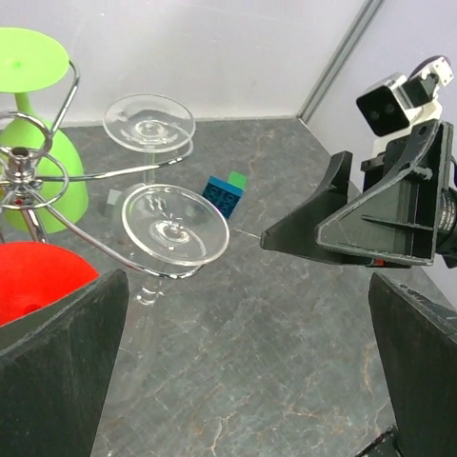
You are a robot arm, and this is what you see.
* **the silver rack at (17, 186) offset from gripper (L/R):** Left 14 cm
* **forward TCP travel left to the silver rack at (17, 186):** 10 cm
